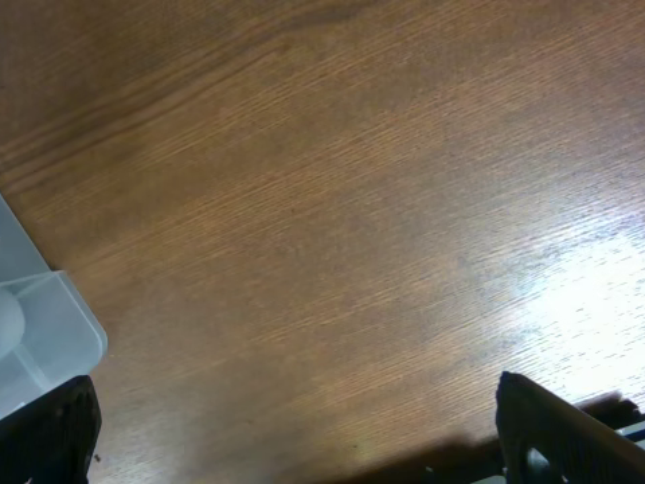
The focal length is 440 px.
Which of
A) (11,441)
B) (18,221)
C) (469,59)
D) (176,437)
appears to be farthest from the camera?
(176,437)

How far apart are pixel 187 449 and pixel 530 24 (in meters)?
0.39

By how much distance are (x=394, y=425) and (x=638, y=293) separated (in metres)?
0.19

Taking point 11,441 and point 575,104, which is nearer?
point 11,441

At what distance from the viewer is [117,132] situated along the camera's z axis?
11.54 inches

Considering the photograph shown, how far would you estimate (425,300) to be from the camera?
31.3cm

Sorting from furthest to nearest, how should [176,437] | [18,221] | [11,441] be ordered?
[176,437] > [18,221] > [11,441]

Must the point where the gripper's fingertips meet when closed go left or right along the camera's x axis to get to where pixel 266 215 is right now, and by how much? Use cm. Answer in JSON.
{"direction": "left", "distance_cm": 3.1}

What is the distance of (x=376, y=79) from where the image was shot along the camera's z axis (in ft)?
0.94

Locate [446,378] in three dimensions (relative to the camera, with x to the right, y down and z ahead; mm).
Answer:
(89, 99, 323)

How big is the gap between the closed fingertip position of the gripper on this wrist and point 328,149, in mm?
222

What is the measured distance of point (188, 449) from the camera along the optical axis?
0.34m

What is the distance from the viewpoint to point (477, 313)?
1.029ft

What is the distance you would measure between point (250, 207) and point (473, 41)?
179 millimetres

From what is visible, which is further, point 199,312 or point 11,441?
point 199,312

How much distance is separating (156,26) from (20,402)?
0.31m

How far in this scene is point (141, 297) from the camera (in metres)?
0.32

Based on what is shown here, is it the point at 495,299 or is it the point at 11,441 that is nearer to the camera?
the point at 11,441

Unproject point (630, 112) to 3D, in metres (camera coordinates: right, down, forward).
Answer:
(0.193, -0.082, 0.288)

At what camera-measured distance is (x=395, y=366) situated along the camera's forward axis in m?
0.32

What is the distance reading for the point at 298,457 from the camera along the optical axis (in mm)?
338

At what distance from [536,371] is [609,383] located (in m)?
0.05

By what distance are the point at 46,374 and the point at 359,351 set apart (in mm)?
245

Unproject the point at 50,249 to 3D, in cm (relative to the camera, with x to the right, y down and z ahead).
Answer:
(-20.4, 0.6, 31.0)

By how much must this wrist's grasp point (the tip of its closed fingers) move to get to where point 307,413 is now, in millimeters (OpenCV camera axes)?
(-4, 95, 236)

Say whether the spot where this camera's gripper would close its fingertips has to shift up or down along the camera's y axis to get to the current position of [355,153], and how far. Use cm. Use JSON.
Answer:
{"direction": "up", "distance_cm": 9.3}

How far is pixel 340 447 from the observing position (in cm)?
33.5
